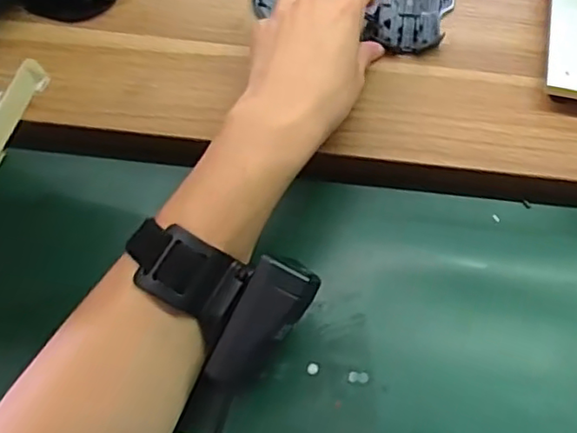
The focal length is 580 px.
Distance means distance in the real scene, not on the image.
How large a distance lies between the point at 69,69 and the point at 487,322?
13.69 inches

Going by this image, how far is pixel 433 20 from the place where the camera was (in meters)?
0.46

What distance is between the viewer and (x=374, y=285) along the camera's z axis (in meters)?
0.40

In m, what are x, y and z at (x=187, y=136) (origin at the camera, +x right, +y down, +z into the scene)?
(-0.066, -0.058, 0.429)

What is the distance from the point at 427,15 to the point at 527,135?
139 mm

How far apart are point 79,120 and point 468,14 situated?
31.4 cm

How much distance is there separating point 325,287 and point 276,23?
177 mm

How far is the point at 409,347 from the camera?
1.257 ft

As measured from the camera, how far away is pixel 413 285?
401mm

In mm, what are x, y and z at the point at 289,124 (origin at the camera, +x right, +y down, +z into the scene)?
(3, -56, 352)

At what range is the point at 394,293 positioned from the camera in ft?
1.31

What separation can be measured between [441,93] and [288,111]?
144 mm

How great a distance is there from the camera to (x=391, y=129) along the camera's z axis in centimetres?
40.9

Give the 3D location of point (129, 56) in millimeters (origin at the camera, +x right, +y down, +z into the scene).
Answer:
(-117, -125, 467)

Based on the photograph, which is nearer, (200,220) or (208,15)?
(200,220)

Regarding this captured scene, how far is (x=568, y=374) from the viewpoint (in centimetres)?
36.1

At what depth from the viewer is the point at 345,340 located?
15.32 inches

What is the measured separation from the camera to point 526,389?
361 mm

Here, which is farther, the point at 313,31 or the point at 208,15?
the point at 208,15

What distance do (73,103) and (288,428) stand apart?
0.27 metres
